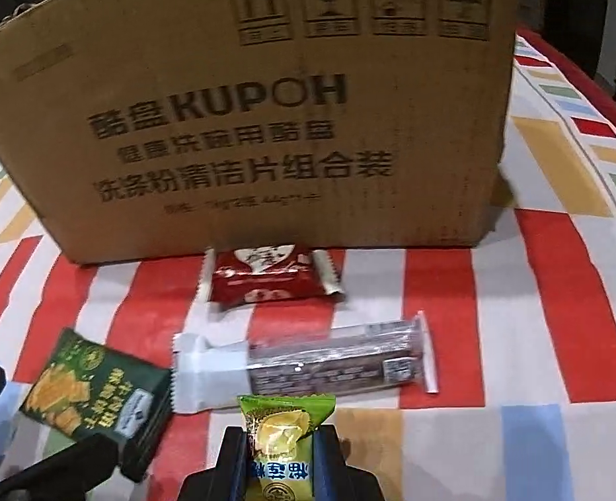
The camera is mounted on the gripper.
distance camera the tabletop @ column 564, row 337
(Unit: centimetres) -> Looks like 15.5 cm.
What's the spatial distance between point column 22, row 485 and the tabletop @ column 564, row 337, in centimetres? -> About 21.3 cm, straight-line.
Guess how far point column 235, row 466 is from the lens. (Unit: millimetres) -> I'd estimate 87 mm.
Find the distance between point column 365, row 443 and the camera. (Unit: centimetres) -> Point column 365, row 443 sits about 13.7 cm away.
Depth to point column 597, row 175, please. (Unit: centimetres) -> 22.9 cm from the camera.
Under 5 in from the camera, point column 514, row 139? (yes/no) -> no
